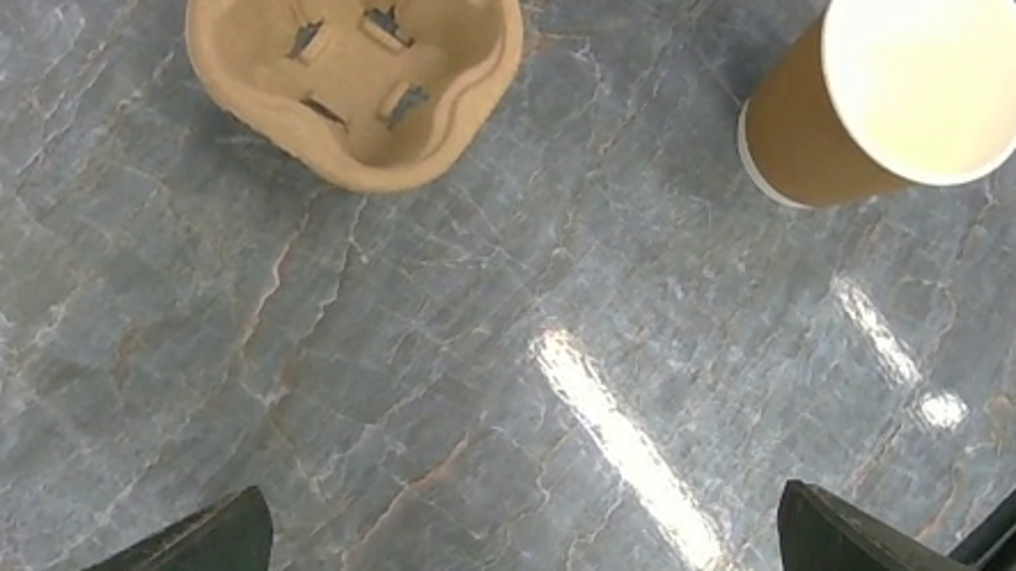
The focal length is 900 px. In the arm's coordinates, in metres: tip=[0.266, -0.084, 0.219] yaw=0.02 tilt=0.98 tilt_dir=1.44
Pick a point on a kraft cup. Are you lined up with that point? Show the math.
Kraft cup: at (909, 85)
Going straight down, the gripper lands at: (411, 487)
Gap right in the image ≈ 0.167 m
Gap up in the image ≈ 0.142 m
Image right, in the arm's axes = (cos(yaw), sin(yaw)) = (cos(0.02), sin(0.02)) = (1.000, 0.020)
Image up, in the arm's axes = (-sin(yaw), cos(yaw)) = (-0.020, 1.000)
Move = gap right · image right + gap up · image up = 0.167 · (1.000, 0.020) + 0.142 · (-0.020, 1.000) = (0.164, 0.145) m
New position = tip + move = (0.266, -0.084) + (0.164, 0.145) = (0.430, 0.061) m
Distance to move = √(0.164² + 0.145²) = 0.219 m
Lined up (within 0.02 m)? 0.219 ≥ 0.02, so no
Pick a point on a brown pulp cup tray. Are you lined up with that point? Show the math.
Brown pulp cup tray: at (352, 21)
Going straight down, the gripper lands at: (411, 487)
Gap right in the image ≈ -0.026 m
Gap up in the image ≈ 0.184 m
Image right, in the arm's axes = (cos(yaw), sin(yaw)) = (cos(0.02), sin(0.02)) = (1.000, 0.020)
Image up, in the arm's axes = (-sin(yaw), cos(yaw)) = (-0.020, 1.000)
Move = gap right · image right + gap up · image up = -0.026 · (1.000, 0.020) + 0.184 · (-0.020, 1.000) = (-0.030, 0.183) m
New position = tip + move = (0.266, -0.084) + (-0.030, 0.183) = (0.236, 0.099) m
Distance to move = √((-0.030)² + 0.183²) = 0.185 m
Lined up (within 0.02 m)? 0.185 ≥ 0.02, so no
